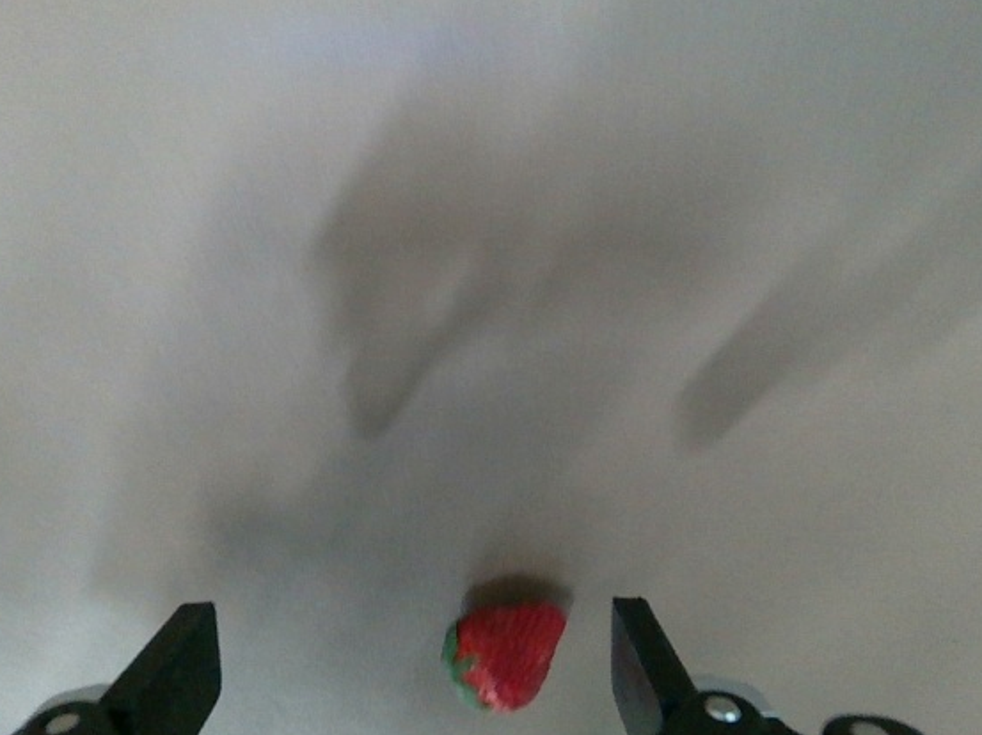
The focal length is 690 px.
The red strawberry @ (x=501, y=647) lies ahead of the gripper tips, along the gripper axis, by 3 centimetres.
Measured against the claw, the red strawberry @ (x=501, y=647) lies right.
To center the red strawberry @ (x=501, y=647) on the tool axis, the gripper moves 2 centimetres right and 3 centimetres down.
